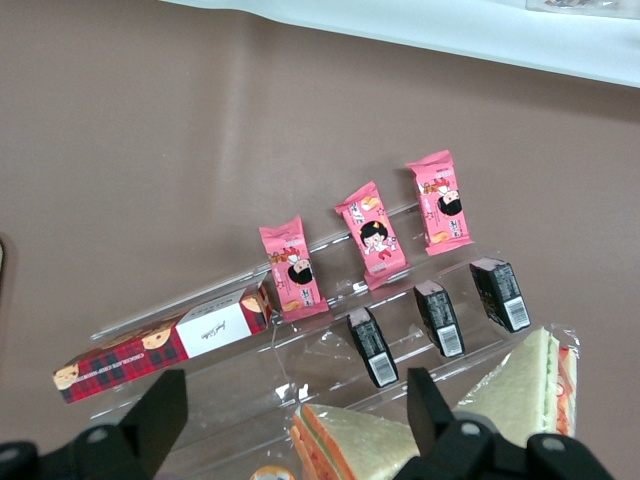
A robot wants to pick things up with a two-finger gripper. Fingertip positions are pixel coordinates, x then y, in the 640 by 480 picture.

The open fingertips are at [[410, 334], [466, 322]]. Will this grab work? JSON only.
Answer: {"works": true}

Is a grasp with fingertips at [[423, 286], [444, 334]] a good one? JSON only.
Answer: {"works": false, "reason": "too_narrow"}

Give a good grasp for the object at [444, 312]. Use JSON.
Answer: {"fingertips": [[413, 323], [456, 308]]}

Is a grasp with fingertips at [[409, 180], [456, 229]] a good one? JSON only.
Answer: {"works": false, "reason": "too_narrow"}

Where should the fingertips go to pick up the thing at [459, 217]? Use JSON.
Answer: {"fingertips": [[400, 212], [466, 196]]}

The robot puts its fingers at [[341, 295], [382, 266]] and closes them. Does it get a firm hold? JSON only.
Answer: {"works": false, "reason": "misses"}

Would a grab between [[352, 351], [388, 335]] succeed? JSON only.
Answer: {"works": true}

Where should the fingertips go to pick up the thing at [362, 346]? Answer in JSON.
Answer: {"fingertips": [[349, 353], [391, 334]]}

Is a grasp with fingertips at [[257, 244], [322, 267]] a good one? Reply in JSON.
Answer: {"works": true}

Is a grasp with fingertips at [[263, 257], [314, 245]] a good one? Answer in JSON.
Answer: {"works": true}

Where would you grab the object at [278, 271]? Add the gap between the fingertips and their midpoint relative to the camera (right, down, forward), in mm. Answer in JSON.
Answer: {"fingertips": [[260, 253], [322, 267]], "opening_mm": 82, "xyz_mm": [-42, 26, 496]}

